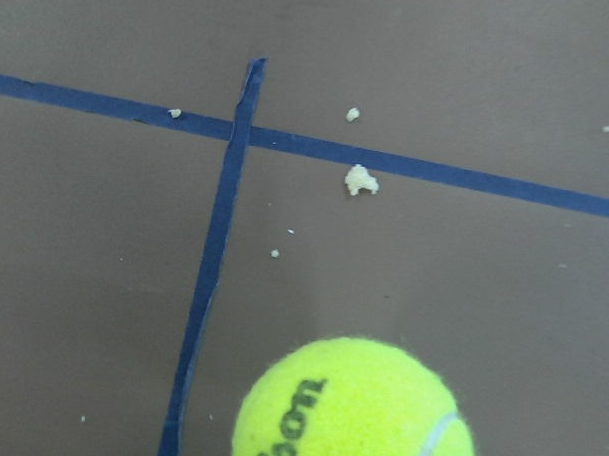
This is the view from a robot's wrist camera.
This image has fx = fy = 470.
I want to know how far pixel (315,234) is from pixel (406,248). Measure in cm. ~4.6 cm
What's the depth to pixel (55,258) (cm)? ~21.6 cm
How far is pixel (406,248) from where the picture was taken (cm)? ~23.2 cm
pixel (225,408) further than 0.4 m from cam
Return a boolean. false
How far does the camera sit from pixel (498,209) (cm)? ~23.8 cm
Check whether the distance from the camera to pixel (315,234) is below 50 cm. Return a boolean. true
